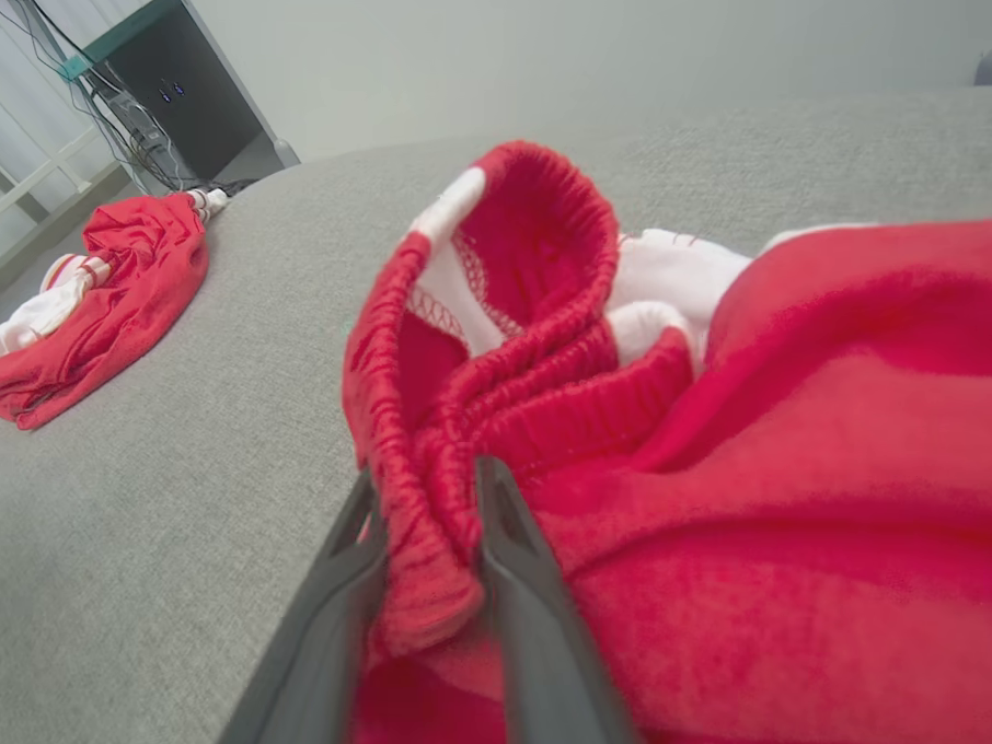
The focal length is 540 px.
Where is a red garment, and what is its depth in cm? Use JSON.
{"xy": [142, 294], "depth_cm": 32.3}
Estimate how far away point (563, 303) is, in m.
0.117
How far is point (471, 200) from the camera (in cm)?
10.5
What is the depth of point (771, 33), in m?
0.444
